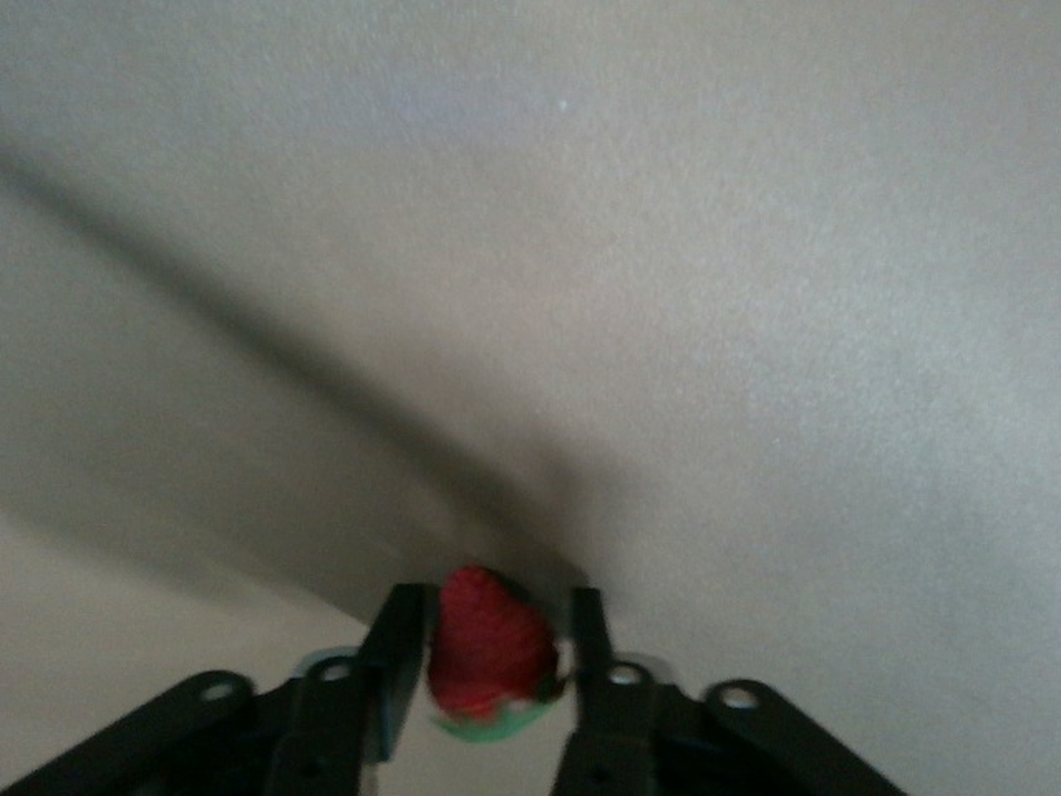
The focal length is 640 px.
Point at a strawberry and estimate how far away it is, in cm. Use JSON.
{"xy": [491, 670], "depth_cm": 13.1}
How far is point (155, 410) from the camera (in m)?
0.138
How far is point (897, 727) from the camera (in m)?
0.170
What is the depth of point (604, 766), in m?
0.086
